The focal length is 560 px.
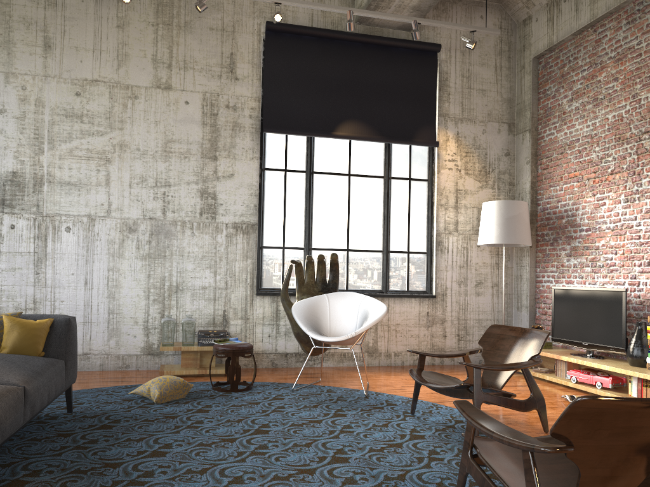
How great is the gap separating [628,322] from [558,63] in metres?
3.58

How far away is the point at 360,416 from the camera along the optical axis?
483 cm

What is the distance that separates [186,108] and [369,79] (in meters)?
2.49

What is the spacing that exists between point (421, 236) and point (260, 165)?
8.08 ft

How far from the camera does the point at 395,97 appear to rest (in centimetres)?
778

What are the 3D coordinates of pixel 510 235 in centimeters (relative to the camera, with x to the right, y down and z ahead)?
(237, -33, 719)

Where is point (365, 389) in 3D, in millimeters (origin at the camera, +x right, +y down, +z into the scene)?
(440, 1370, 6042)

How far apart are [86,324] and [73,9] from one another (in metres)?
3.81

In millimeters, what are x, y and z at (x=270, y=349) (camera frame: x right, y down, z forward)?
(-713, 1144, 7303)

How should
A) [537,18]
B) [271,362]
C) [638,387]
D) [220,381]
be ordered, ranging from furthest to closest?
[537,18], [271,362], [220,381], [638,387]

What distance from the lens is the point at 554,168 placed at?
752 centimetres

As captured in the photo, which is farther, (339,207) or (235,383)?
(339,207)

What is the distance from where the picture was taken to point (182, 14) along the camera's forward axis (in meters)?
7.12

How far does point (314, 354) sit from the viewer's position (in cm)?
705

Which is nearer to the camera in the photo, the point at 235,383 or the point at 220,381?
the point at 235,383

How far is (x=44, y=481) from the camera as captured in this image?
316 cm

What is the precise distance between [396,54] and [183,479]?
6402mm

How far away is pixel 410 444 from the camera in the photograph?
13.3 ft

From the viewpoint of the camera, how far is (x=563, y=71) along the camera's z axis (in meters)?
7.42

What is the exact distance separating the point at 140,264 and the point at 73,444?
11.1ft

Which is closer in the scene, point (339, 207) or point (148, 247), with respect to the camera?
point (148, 247)

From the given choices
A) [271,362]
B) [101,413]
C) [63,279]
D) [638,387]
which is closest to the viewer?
[101,413]

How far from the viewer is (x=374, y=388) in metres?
6.09
